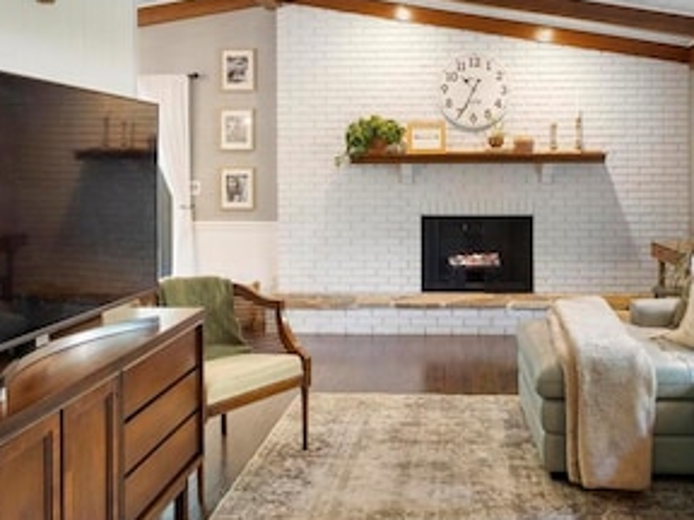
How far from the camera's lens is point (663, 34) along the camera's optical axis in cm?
523

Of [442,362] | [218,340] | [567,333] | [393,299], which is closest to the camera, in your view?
[567,333]

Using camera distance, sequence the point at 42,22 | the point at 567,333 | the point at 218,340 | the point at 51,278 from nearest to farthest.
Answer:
the point at 51,278 → the point at 42,22 → the point at 567,333 → the point at 218,340

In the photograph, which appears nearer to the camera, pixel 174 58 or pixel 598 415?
pixel 598 415

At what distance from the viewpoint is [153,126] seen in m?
2.85

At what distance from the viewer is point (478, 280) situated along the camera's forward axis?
20.2 ft

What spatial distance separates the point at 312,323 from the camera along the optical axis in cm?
612

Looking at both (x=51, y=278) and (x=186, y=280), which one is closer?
(x=51, y=278)

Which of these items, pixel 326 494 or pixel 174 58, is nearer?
pixel 326 494

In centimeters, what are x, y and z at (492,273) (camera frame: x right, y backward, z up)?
(130, -612, -10)

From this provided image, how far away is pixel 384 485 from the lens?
122 inches

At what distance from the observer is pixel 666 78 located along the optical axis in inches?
225

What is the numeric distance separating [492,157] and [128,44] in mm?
3350

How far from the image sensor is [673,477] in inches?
118

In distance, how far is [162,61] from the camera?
21.4 ft

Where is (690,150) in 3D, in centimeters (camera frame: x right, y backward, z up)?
(296, -573, 94)

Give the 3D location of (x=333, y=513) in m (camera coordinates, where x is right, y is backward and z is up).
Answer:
(-0.03, -2.86, -0.97)

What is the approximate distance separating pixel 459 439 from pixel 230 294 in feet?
4.47

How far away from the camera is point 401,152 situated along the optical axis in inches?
231

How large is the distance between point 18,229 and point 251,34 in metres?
4.81

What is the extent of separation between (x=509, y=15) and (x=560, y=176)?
144cm

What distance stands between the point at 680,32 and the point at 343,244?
3198 millimetres

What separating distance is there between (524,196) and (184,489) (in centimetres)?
408
